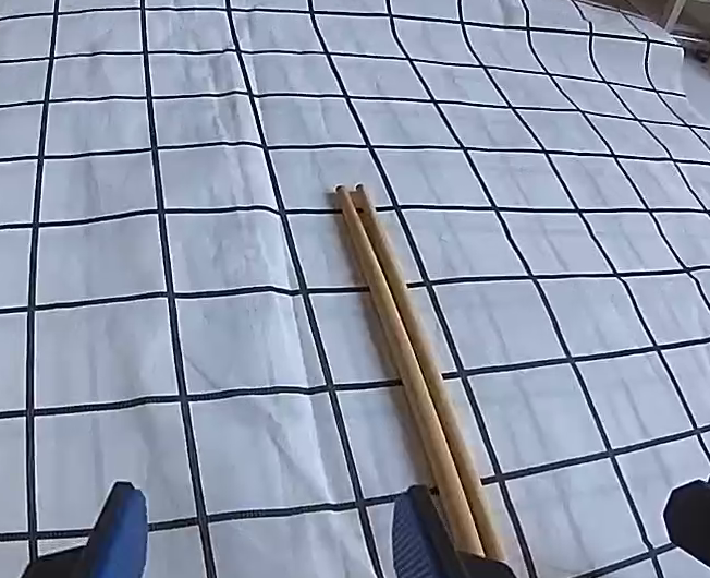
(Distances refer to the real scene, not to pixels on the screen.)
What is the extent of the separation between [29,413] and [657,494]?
209 millimetres

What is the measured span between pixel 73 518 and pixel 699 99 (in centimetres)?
48.0

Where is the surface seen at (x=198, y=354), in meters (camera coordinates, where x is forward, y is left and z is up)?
(0.203, 0.048, -0.020)

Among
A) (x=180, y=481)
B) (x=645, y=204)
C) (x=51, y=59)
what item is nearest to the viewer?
(x=180, y=481)

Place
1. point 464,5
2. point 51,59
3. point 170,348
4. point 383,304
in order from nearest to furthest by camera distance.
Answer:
1. point 170,348
2. point 383,304
3. point 51,59
4. point 464,5

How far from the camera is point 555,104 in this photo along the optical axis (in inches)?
14.13

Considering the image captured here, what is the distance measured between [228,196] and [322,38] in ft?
0.468

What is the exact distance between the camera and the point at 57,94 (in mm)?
272

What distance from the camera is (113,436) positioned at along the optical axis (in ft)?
0.588

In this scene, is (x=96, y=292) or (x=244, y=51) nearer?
(x=96, y=292)

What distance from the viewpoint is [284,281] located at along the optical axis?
0.232 m

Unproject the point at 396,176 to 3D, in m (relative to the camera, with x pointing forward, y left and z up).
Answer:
(0.282, -0.018, 0.048)

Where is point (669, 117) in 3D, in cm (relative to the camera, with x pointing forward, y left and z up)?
(39.2, -20.7, 11.3)

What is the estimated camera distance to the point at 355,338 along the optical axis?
0.224m

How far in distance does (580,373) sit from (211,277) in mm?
138

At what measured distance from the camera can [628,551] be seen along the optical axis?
194 millimetres

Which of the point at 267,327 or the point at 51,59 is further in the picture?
the point at 51,59

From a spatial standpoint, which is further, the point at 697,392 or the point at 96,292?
the point at 697,392

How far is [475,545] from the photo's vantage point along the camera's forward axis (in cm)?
17.9

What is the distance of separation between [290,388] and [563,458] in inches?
3.72

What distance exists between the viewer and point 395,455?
0.653 ft

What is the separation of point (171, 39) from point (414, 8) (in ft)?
0.482

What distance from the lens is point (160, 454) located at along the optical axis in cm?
17.9
